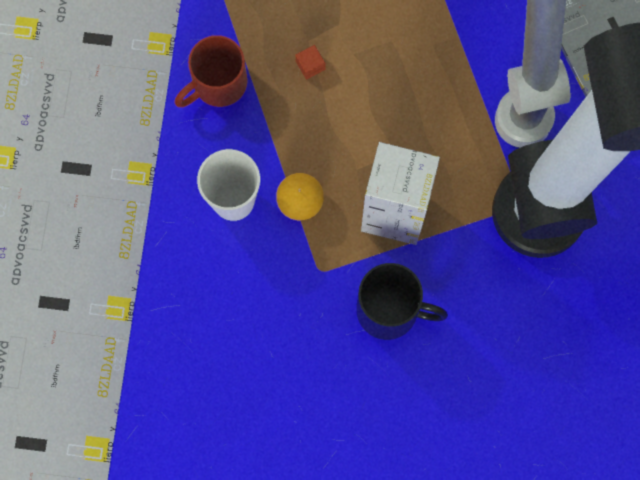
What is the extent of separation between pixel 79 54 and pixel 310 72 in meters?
0.855

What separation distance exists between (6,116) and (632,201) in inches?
48.66

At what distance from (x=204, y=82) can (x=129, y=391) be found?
430 millimetres

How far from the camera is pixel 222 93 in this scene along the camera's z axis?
1.959 meters

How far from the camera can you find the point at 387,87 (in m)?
2.019

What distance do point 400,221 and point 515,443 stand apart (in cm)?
32.7

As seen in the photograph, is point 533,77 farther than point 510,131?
No

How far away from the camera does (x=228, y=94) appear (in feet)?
6.465

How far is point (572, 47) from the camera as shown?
79.52 inches

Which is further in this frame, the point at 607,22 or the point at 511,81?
the point at 607,22

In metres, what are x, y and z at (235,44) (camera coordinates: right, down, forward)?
(-0.111, -0.257, 1.952)

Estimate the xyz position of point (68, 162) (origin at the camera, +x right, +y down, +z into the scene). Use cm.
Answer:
(-45.5, -14.0, 268.6)

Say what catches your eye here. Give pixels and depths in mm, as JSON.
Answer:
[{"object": "block", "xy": [310, 62], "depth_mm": 1995}, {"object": "mug", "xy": [393, 302], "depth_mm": 1951}]

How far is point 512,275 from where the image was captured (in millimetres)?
1963

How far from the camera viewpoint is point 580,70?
6.603 ft

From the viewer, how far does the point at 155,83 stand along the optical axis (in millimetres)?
2718

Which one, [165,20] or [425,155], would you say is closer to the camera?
[425,155]

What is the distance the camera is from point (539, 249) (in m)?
1.934
